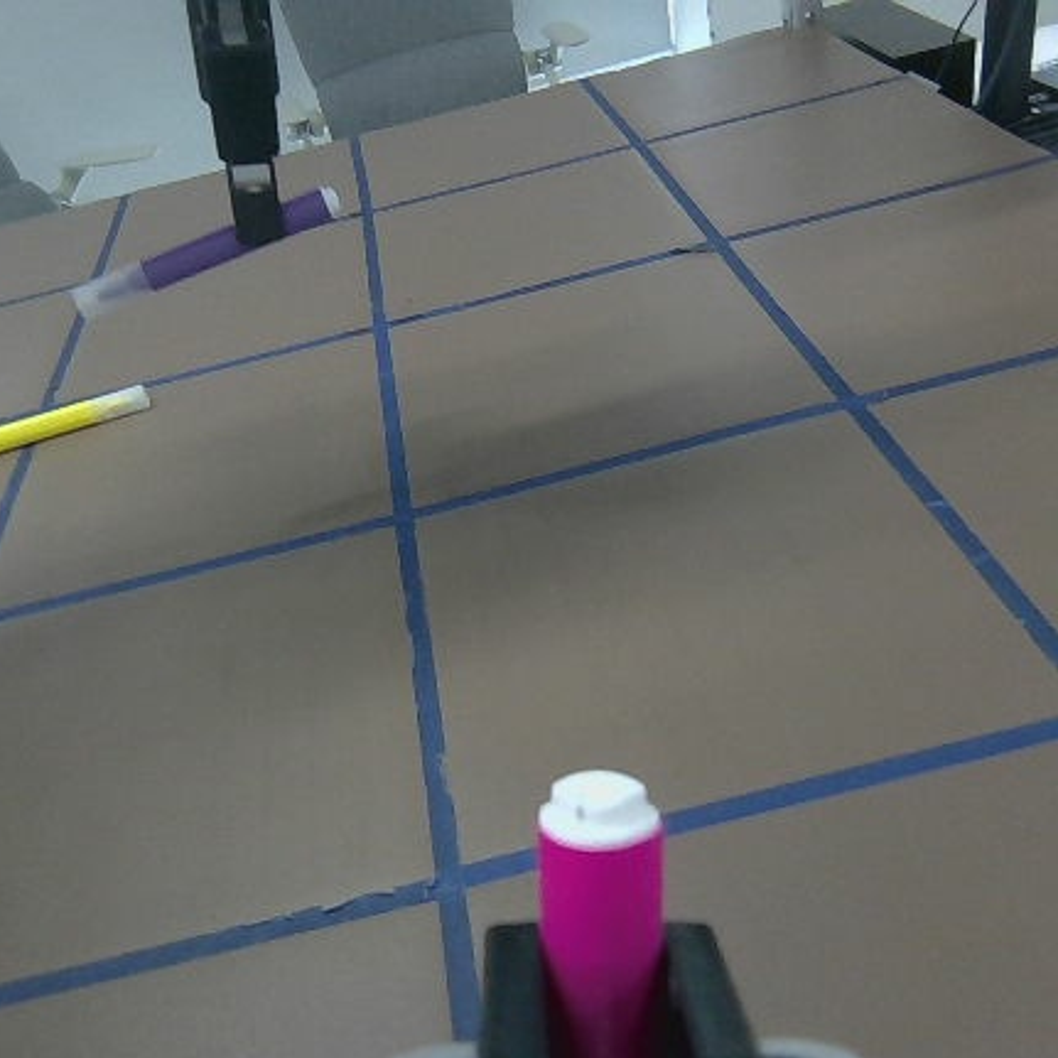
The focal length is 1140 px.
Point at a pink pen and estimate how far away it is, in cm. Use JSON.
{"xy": [600, 828], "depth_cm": 14.0}
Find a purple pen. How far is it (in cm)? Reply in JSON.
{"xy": [317, 207], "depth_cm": 51.9}
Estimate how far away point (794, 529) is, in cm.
51.8
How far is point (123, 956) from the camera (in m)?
0.404
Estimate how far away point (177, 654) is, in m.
0.537
